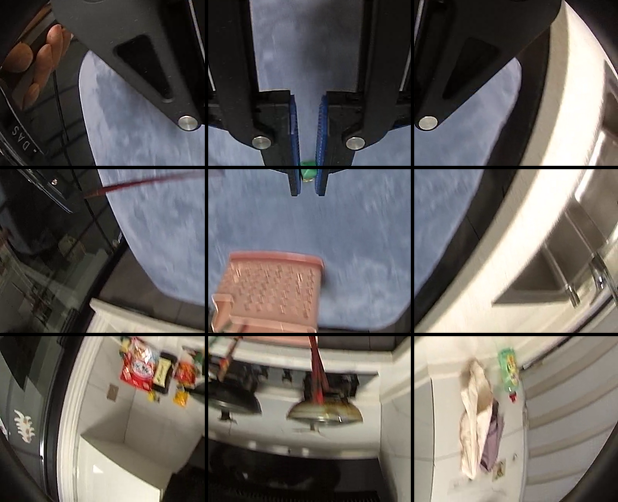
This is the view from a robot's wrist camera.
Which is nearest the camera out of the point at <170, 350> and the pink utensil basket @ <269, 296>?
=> The pink utensil basket @ <269, 296>
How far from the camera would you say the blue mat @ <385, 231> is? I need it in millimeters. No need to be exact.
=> Roughly 373mm
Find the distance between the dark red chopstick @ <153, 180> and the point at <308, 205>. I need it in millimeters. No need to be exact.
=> Roughly 269mm
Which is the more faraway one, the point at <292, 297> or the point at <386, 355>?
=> The point at <386, 355>
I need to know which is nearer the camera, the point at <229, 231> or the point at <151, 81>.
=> The point at <151, 81>
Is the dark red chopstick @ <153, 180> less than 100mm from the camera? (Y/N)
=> N
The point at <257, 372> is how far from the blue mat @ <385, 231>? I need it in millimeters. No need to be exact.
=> Roughly 792mm
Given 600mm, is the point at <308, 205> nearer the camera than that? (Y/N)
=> Y
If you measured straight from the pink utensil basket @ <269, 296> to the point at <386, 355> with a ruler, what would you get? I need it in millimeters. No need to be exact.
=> Roughly 535mm
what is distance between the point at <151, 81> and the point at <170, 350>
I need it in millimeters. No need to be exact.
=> Roughly 1168mm
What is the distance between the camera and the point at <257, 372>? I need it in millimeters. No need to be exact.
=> Roughly 864mm
